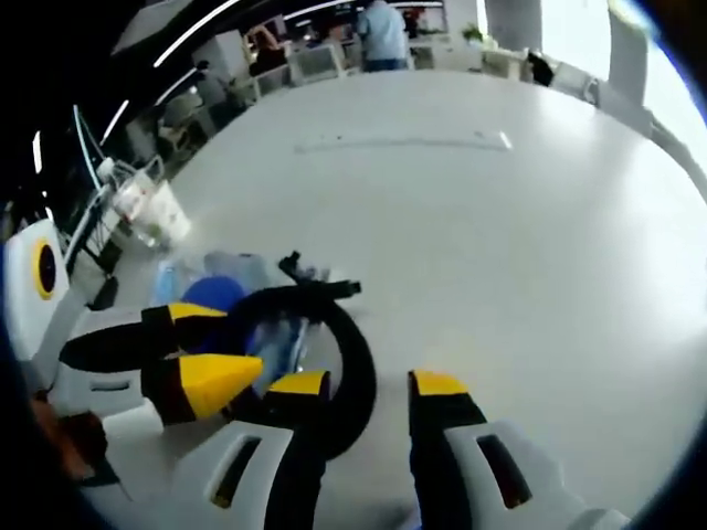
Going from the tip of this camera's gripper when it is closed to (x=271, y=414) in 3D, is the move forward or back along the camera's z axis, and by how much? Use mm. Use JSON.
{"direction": "back", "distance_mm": 65}

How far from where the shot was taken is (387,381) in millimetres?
126

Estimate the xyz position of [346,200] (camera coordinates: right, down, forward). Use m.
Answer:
(-0.017, -0.066, 0.217)

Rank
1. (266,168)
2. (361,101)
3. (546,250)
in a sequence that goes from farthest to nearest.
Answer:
(361,101), (266,168), (546,250)

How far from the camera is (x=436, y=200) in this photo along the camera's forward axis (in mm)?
197

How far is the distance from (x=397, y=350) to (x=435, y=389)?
5.4 cm

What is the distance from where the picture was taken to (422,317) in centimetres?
14.4

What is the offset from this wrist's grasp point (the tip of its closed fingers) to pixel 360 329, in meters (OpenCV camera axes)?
(-0.014, -0.016, 0.020)

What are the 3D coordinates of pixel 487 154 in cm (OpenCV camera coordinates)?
(14.8, -13.8, 22.7)

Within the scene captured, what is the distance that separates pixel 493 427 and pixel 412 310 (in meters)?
0.099

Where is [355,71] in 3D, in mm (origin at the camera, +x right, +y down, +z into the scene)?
(-92, -1945, 1679)

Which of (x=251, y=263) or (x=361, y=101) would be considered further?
(x=361, y=101)

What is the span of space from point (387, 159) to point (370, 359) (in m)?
0.215

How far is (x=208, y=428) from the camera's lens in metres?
0.118

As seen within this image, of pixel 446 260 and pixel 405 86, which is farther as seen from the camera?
pixel 405 86

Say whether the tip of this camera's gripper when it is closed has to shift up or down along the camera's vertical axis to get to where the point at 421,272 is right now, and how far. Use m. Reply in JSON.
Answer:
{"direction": "up", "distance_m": 0.053}

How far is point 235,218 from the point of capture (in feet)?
0.797

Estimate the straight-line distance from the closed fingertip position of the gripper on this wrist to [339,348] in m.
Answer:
0.027

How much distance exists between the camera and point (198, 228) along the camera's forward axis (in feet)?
0.839

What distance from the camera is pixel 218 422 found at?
12.0 centimetres

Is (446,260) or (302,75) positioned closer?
(446,260)

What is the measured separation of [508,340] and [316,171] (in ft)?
0.848

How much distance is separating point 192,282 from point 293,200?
0.138 meters

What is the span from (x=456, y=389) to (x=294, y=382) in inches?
2.66

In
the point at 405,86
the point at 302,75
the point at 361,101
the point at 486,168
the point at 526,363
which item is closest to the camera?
the point at 526,363

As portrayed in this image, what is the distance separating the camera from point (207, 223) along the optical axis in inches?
10.03

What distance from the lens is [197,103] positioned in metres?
2.485
